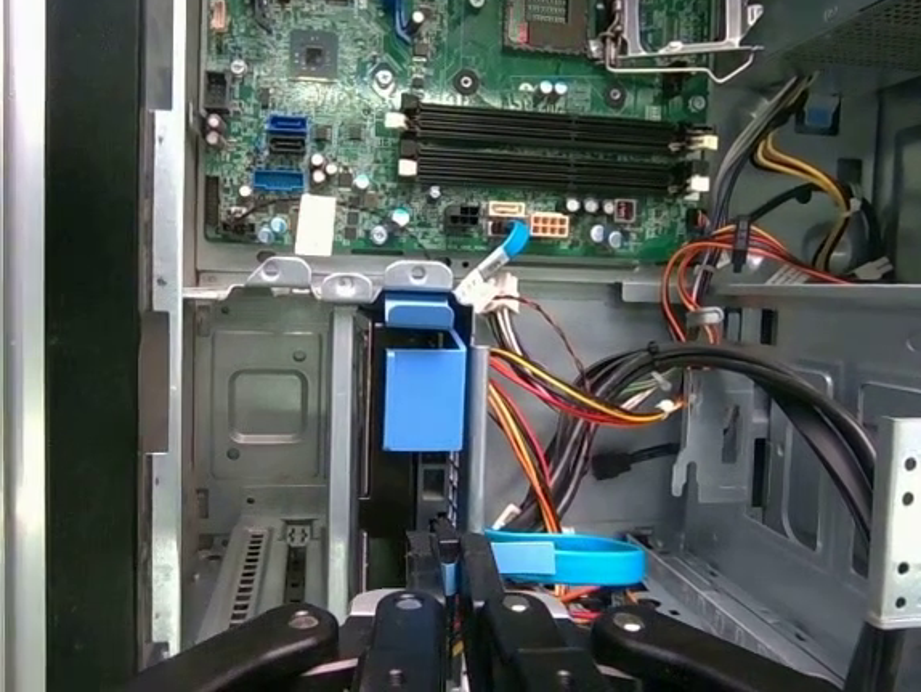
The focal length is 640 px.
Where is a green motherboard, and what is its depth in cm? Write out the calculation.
Location: (401, 69)
Opposite edges: (204, 82), (708, 92)
Size in pixels = sqrt((708 - 204)^2 + (92 - 82)^2) = 504 px
Real size ≈ 24.2 cm
Depth = focal length * real size / size in pixels = 640 * 24.2 / 504 = 30.7 cm
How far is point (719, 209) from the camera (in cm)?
30.9
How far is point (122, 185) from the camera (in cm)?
13.4
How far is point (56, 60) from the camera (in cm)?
13.1
